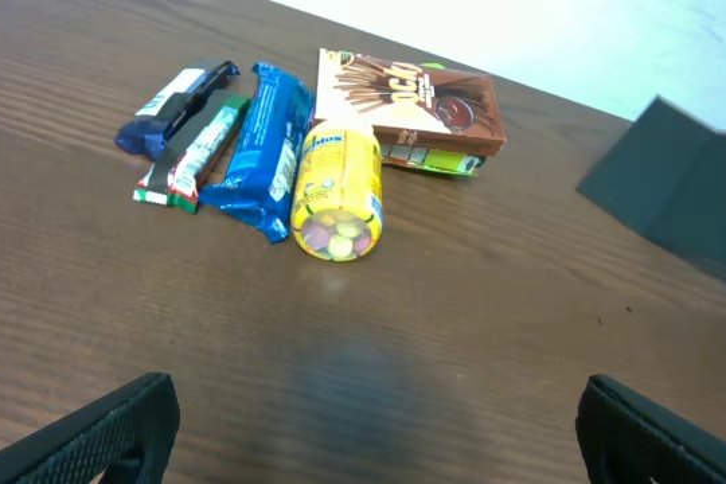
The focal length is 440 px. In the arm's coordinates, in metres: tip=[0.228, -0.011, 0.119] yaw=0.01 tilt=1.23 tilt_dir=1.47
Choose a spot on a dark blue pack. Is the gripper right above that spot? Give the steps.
Dark blue pack: pixel (143, 139)
Where the gripper would land: below the image
Error right in the image ~ -0.127 m
Error up in the image ~ 0.208 m
Image right, in the arm's axes = (cos(yaw), sin(yaw)) = (cos(0.01), sin(0.01)) = (1.000, 0.010)
Image up, in the arm's axes = (-sin(yaw), cos(yaw)) = (-0.010, 1.000)
Move = error right * image right + error up * image up = -0.127 * (1.000, 0.010) + 0.208 * (-0.010, 1.000) = (-0.129, 0.207) m
Goal = tip + move = (0.228, -0.011) + (-0.129, 0.207) = (0.099, 0.196) m
Distance to move = sqrt((-0.129)**2 + 0.207**2) = 0.244 m
Lined up (within 0.02 m)? 0.244 >= 0.02, so no
